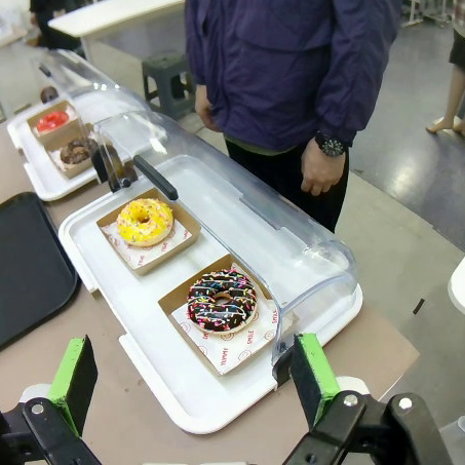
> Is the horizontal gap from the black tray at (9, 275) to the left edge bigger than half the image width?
no
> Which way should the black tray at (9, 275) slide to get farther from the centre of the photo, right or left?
left
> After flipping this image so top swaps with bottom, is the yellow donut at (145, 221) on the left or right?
left
